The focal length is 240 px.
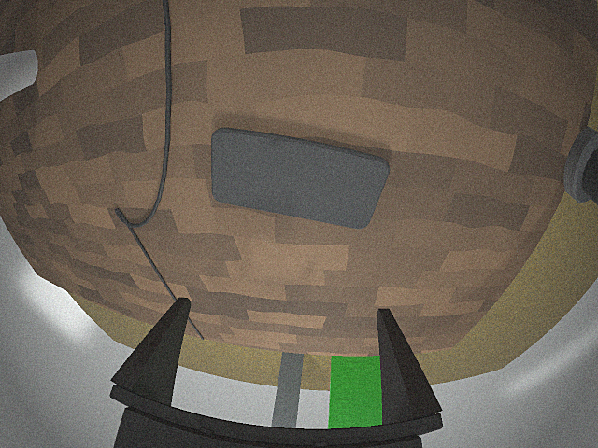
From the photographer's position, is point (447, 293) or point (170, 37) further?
point (447, 293)

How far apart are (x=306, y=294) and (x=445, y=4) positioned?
1.051ft

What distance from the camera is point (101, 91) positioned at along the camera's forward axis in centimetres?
14.7

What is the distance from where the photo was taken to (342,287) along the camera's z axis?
26.9 cm

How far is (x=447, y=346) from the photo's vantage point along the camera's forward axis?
1.210ft

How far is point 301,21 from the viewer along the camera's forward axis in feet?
0.39

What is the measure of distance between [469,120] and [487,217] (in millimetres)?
107

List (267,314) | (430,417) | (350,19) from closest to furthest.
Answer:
(430,417) → (350,19) → (267,314)

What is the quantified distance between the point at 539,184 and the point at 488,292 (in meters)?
0.18

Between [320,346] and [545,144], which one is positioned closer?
[545,144]

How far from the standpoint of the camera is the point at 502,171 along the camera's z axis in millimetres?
160

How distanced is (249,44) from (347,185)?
0.13m

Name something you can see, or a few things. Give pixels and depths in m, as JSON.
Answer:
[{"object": "phone", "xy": [296, 176], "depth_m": 0.182}]

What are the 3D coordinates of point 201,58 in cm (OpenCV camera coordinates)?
(-7.2, -12.3, 13.6)

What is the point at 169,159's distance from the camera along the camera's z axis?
0.622 feet

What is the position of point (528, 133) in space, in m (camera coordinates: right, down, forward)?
(0.208, -0.082, 0.133)

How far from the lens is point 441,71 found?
0.12 meters

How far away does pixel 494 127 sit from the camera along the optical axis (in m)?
0.14
